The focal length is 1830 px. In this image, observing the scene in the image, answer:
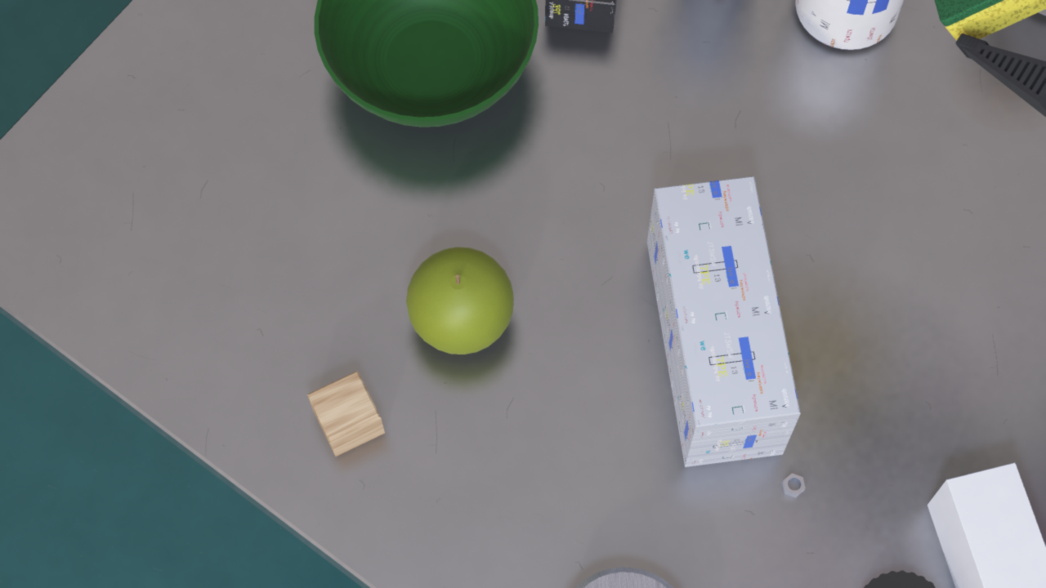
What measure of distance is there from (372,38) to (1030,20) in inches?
18.55

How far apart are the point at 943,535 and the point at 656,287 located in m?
0.246

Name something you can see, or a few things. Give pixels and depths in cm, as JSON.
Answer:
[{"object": "bowl", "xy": [426, 54], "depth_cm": 130.4}, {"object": "box", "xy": [721, 322], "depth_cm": 113.6}]

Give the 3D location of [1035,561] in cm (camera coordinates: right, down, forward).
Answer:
(31.0, 16.2, 110.9)

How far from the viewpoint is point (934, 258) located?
1.248 meters

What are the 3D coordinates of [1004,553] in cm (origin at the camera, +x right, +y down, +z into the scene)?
(29.2, 15.7, 111.1)

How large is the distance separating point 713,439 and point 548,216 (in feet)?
0.697

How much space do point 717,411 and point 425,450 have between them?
0.204 meters

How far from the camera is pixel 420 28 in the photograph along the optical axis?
1.312 m

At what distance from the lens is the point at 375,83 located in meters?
1.291

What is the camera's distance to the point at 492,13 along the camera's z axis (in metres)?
1.302

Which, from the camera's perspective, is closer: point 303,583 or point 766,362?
point 766,362

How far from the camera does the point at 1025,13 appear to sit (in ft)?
3.093

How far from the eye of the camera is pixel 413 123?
123.3 cm

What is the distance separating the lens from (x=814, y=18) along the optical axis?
128.6cm

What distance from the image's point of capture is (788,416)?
3.664 ft

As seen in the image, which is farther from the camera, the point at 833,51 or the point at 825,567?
the point at 833,51

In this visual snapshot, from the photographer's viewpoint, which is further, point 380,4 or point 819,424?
point 380,4
